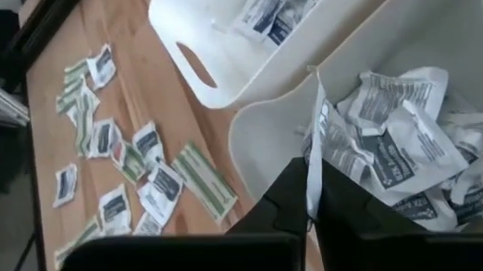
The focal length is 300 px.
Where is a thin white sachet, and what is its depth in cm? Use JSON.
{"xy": [418, 86], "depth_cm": 18.0}
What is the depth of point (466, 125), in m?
0.171
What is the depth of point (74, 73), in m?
0.455
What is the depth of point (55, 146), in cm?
44.5
